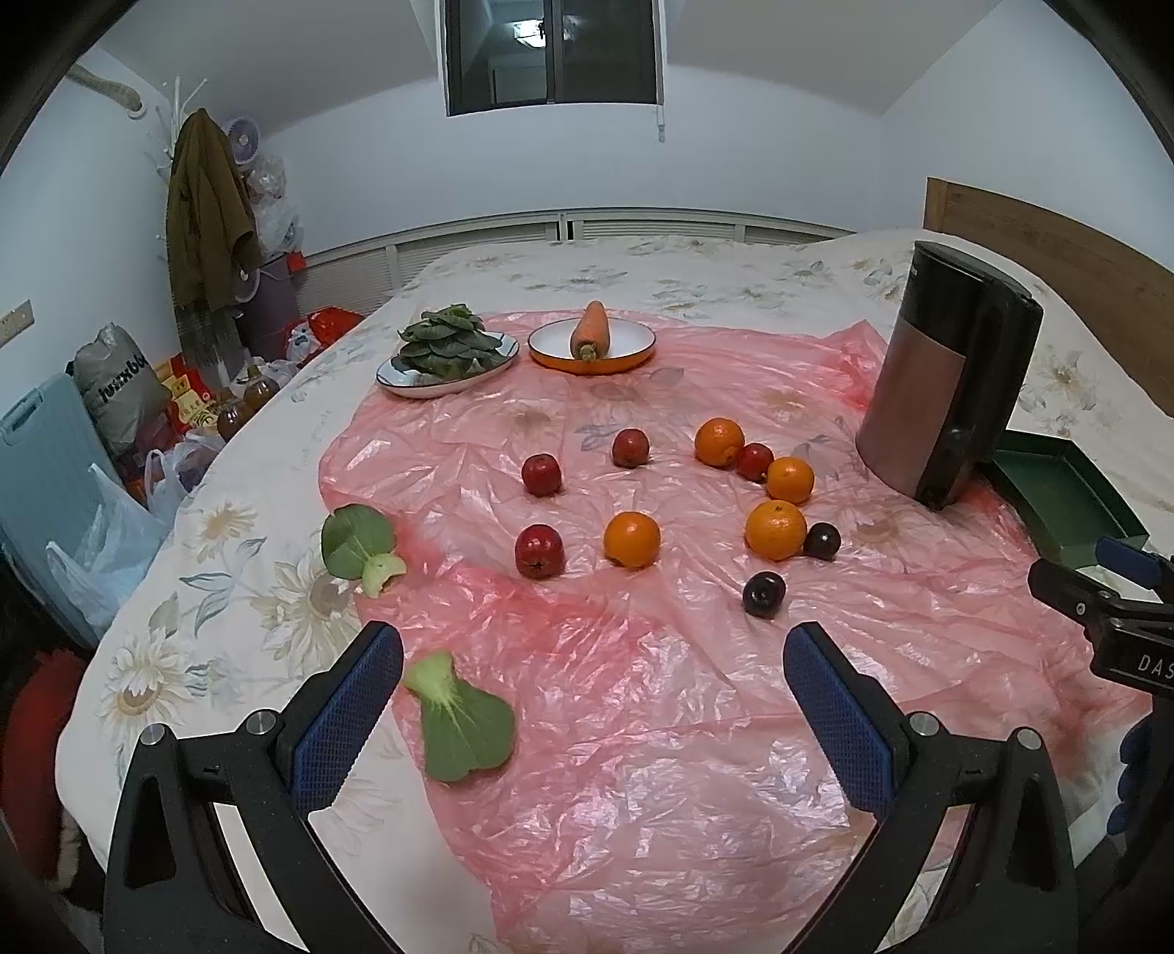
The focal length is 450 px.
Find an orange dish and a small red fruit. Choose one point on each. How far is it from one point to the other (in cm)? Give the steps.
Orange dish: pixel (633, 343), depth ≈ 58.9 cm
Small red fruit: pixel (540, 555), depth ≈ 29.1 cm
Difference in the image plane ≈ 26.3 cm
Depth difference = 58.9 − 29.1 = 29.8 cm
Straight-line distance = √(difference in the image plane² + depth difference²) = √(26.3² + 29.8²) = 39.7 cm
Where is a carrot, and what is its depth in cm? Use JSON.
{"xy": [593, 336], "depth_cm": 52.7}
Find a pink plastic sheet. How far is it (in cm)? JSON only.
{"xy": [666, 806], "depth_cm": 16.5}
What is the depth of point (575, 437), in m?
0.415
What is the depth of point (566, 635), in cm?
25.1
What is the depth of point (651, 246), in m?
1.233
